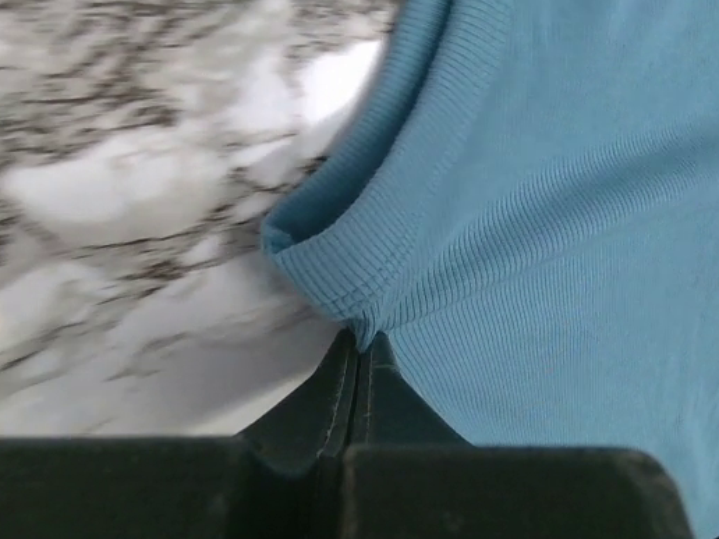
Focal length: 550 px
pixel <545, 174> camera distance (inches) ... 6.2
pixel <55, 25> camera distance (inches) ... 3.8
distance from camera to pixel <127, 173> (inches) ... 4.3
pixel <62, 277> distance from lens (inches) ... 4.4
pixel <709, 467> z distance from camera (inches) ... 11.6
depth order pixel <382, 4> vs pixel <549, 329> - farther ... pixel <549, 329>
